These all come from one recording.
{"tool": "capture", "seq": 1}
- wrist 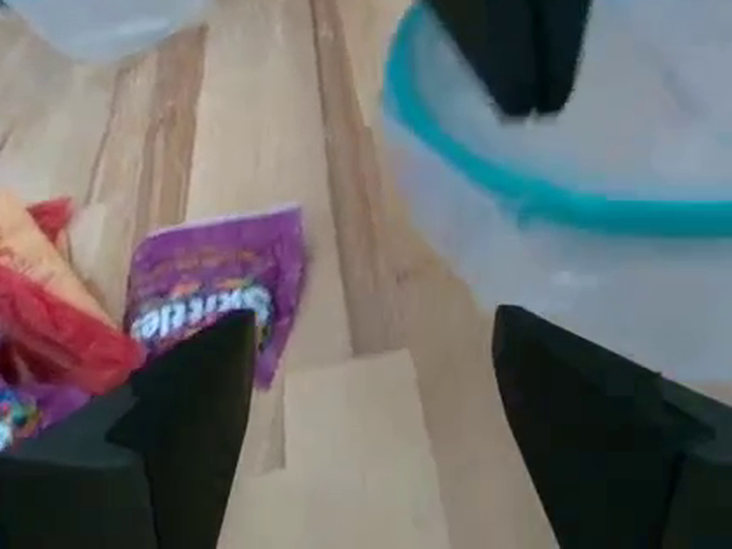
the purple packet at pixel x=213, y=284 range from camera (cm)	20.6
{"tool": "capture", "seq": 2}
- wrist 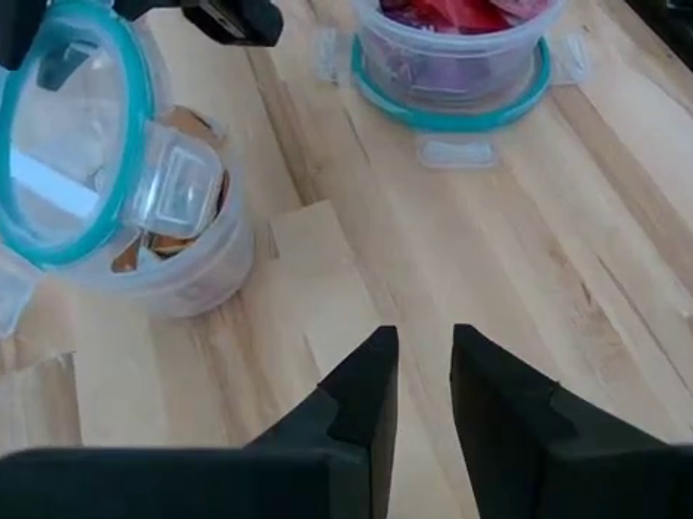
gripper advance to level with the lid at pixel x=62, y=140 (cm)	9.5
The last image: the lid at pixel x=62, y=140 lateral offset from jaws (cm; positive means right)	-13.6
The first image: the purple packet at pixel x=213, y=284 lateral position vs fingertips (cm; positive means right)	-5.0
